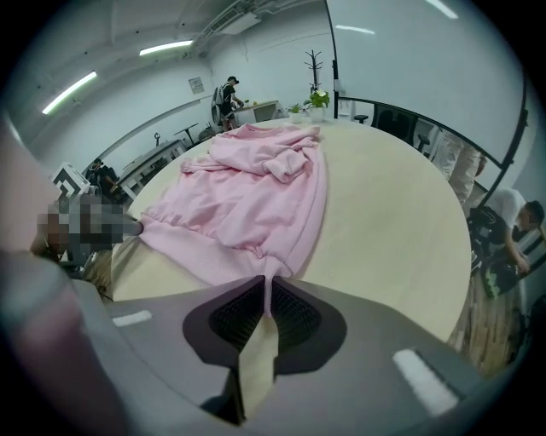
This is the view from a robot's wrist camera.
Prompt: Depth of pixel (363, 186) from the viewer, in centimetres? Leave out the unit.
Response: 19

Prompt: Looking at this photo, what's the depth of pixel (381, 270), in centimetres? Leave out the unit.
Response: 11

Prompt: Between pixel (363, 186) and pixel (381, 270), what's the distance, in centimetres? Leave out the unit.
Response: 14

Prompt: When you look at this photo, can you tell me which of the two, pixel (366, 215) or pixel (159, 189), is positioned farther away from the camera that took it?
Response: pixel (159, 189)

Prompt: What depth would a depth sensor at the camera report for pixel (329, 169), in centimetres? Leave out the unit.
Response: 23

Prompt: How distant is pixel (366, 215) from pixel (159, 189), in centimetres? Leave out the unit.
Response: 51

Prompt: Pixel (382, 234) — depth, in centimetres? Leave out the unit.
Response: 13

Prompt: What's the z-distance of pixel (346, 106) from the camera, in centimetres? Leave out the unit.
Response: 178

